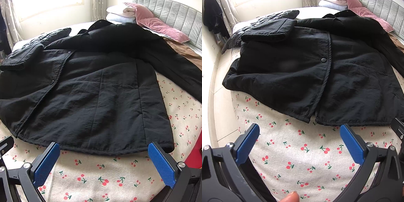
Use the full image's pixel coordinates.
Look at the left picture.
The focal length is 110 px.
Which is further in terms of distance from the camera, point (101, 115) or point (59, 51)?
point (59, 51)

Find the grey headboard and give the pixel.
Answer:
(190, 25)

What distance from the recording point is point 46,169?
0.235ft

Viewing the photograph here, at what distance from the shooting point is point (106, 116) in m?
0.214

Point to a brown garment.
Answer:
[195, 60]

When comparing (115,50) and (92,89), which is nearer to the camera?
(92,89)

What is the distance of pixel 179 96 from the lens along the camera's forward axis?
299mm

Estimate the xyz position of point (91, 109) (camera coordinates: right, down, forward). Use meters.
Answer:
(-0.020, 0.018, 0.227)

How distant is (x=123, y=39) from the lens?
360 millimetres

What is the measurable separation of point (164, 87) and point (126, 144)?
26.8cm

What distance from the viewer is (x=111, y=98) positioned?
24.8 centimetres

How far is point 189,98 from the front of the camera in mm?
294

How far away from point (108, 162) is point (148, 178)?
0.275ft

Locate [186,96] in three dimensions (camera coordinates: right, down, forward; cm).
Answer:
(31.2, -2.5, 30.1)

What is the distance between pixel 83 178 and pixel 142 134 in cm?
13.0

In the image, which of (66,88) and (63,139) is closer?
(63,139)

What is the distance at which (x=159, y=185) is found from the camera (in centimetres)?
12.9

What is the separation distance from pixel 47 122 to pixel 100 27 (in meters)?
0.390

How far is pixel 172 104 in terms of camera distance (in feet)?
0.895
